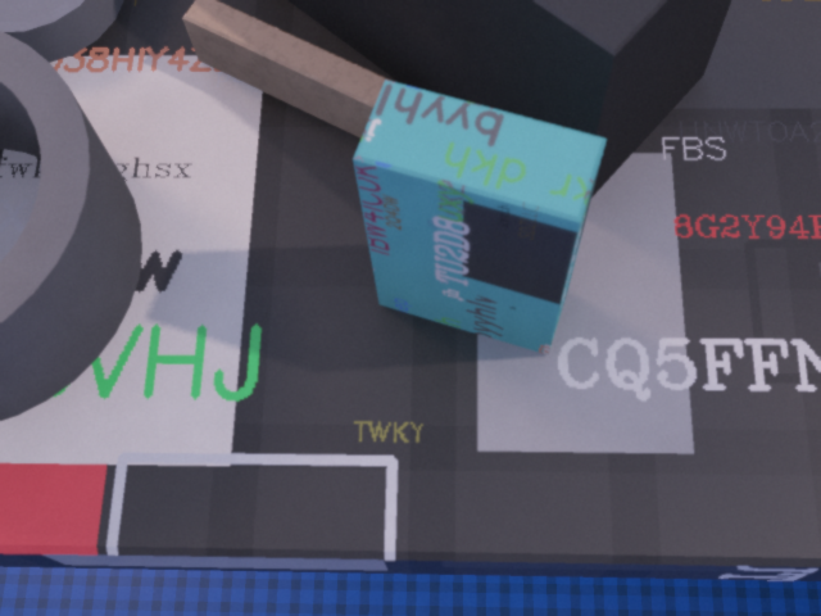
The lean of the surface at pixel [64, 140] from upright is 90°.
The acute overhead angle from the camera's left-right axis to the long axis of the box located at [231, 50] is 29°.
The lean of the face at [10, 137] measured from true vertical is 0°.
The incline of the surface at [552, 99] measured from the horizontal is 90°.
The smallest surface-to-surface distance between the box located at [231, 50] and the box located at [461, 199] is 0.03 m.
